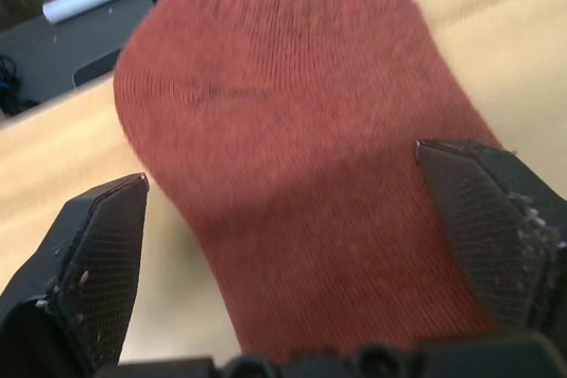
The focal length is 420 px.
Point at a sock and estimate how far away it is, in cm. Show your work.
Position in the image: (275, 105)
Endpoints: (195, 229), (457, 86)
Span in the image = √((457 − 195)² + (229 − 86)²) = 298 px
Physical span ≈ 8.0 cm
Distance = focal length × physical span / span in the image = 420 × 8.0 / 298 = 11.3 cm
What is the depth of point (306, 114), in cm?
11.5
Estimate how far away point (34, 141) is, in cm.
13.4
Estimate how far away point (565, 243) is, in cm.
5.8
